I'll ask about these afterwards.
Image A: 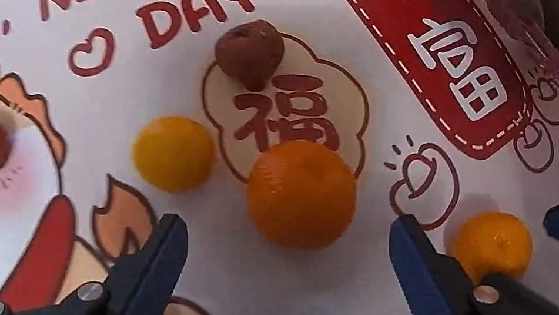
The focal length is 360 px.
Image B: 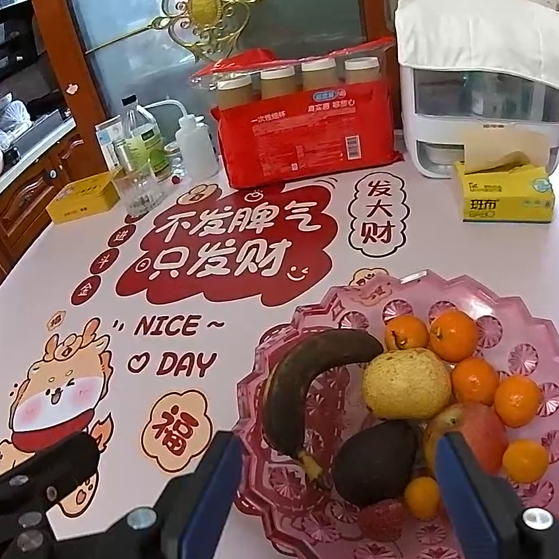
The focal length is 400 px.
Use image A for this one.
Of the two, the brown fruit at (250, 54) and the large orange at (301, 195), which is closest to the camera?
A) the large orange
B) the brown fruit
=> A) the large orange
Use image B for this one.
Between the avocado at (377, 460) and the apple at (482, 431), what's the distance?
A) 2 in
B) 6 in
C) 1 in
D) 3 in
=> D) 3 in
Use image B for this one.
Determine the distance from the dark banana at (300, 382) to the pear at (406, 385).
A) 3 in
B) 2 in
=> A) 3 in
